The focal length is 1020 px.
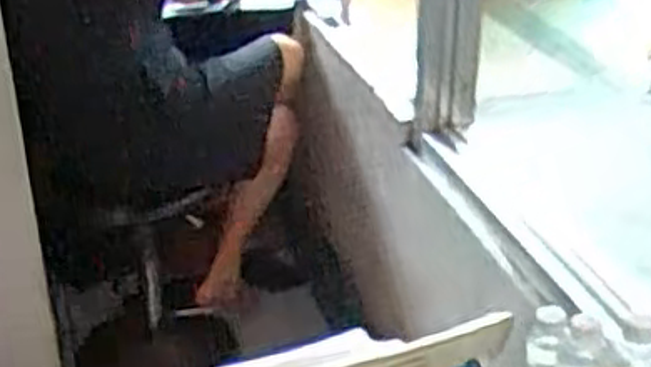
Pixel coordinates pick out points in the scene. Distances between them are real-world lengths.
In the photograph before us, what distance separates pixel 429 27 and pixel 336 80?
0.353m

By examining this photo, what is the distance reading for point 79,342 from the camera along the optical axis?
8.688 ft

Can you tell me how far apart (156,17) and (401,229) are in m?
0.688

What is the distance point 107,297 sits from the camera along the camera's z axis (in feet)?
8.542

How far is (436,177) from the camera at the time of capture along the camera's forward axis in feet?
5.878

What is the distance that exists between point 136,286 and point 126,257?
9.6 cm

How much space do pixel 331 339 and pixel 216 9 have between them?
2.768ft

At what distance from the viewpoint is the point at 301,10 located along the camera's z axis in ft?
7.393

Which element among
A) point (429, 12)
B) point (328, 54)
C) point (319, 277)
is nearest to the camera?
point (429, 12)

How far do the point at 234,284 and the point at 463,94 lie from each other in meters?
0.920

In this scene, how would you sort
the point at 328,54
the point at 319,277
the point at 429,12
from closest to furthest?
the point at 429,12, the point at 328,54, the point at 319,277

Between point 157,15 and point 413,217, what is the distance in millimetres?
690

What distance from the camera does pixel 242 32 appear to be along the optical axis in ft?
7.037

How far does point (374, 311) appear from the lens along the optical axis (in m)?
2.293

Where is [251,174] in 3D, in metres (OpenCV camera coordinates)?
(-0.171, -0.021, 2.335)

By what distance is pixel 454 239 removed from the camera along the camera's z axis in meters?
2.066

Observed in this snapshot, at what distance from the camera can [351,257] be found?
224.8 centimetres

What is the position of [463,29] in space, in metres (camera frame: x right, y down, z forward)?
(0.226, -0.254, 1.722)

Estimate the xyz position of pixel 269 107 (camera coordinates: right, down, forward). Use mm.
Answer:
(-124, -166, 2249)

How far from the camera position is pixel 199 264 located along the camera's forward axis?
2.493 m

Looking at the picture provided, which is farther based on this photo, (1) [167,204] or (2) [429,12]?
(1) [167,204]

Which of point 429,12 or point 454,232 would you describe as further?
point 454,232

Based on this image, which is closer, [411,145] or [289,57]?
[411,145]
